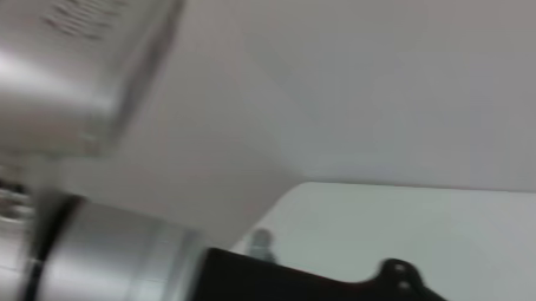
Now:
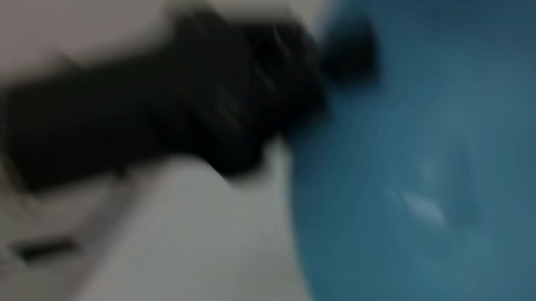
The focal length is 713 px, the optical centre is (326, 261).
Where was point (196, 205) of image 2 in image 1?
[322, 262]
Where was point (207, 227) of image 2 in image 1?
hidden
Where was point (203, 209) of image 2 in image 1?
[329, 268]
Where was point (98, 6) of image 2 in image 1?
[267, 59]
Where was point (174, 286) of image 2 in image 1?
out of view
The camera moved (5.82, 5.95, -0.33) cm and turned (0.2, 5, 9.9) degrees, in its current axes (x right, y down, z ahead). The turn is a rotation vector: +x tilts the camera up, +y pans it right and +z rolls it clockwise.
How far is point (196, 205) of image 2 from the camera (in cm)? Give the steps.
Same point in image 1: (322, 262)
Lens distortion: small
With the camera's turn undone = (322, 262) rotated by (-0.2, -5, -9.9) degrees = (260, 271)
Disparity in y = 271 - 205 = 66 px
Pixels from centre = 271 - 261 = 10 px
Depth = (focal length · move down - pixels from centre · move ahead) / disparity = (713 · 5.95 - 10 · (-0.33)) / 66 = (4242.35 - (-3.3)) / 66 = 4245.65 / 66 = 64.3 cm
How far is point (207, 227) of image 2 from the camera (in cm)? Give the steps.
Same point in image 1: hidden, so can't triangulate
Depth ≈ 61.1 cm
